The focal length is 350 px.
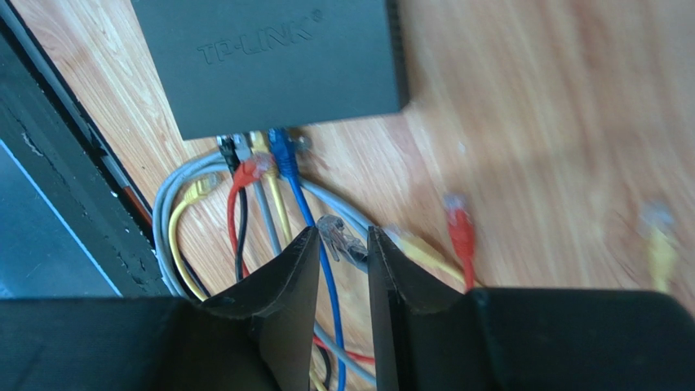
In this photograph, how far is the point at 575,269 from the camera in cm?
20.8

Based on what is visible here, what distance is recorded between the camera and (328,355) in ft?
1.09

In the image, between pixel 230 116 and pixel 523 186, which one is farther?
pixel 230 116

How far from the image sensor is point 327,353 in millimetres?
332

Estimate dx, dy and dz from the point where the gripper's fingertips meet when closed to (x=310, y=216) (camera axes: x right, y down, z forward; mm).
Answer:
(-23, -1, 100)

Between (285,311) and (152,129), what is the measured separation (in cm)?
28.4

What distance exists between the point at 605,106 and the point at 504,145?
4.8 cm

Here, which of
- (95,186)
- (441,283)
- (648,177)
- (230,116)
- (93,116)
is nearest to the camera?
(441,283)

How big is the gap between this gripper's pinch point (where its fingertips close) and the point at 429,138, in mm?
92

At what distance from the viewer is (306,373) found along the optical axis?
108mm

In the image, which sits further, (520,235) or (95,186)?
(95,186)

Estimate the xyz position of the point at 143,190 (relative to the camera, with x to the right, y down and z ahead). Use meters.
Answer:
(-0.194, -0.003, 0.340)

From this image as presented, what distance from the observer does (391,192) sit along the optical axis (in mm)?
234

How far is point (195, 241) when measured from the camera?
344 mm

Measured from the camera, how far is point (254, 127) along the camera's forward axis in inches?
8.65

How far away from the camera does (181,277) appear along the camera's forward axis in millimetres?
374

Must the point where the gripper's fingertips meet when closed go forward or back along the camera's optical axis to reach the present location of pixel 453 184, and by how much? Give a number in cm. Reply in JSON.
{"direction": "forward", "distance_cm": 6.5}

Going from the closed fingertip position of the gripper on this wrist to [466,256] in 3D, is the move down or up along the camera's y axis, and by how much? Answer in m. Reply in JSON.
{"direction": "down", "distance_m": 0.023}

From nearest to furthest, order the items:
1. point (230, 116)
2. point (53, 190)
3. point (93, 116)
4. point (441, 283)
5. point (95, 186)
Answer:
1. point (441, 283)
2. point (230, 116)
3. point (93, 116)
4. point (95, 186)
5. point (53, 190)

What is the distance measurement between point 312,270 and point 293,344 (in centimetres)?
4.4

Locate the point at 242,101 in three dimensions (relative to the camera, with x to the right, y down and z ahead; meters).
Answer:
(-0.062, -0.056, 0.215)

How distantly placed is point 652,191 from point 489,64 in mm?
103

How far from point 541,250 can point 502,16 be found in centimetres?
13.4

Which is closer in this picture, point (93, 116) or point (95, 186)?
point (93, 116)

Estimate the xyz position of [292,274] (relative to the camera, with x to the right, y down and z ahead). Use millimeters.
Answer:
(-13, 21, 92)

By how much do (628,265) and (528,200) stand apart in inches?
2.56

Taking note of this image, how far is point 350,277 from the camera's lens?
0.927ft
